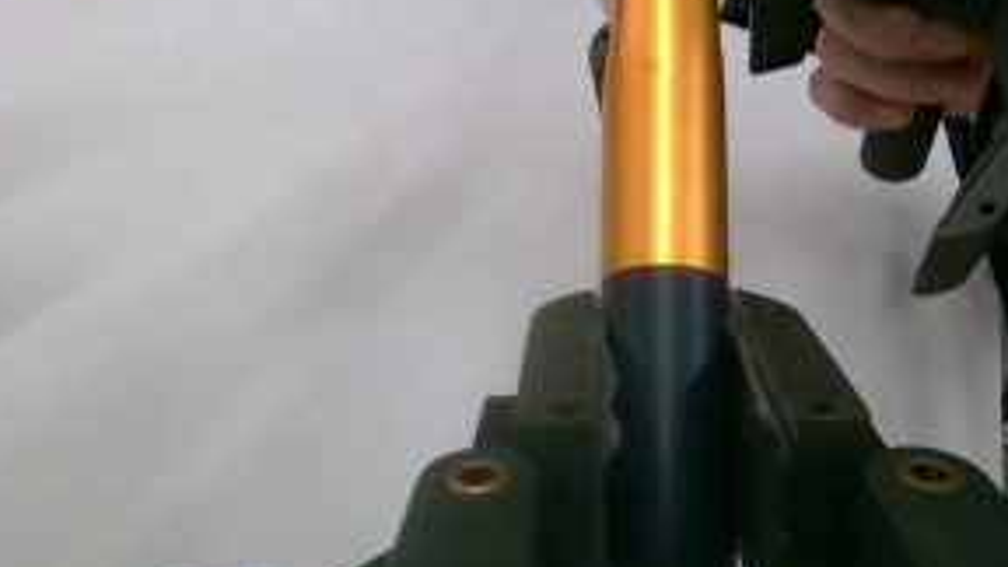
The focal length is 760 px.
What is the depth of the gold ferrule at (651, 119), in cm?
9.6
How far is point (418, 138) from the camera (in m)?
0.34
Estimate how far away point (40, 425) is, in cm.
19.8
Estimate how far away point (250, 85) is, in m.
0.34
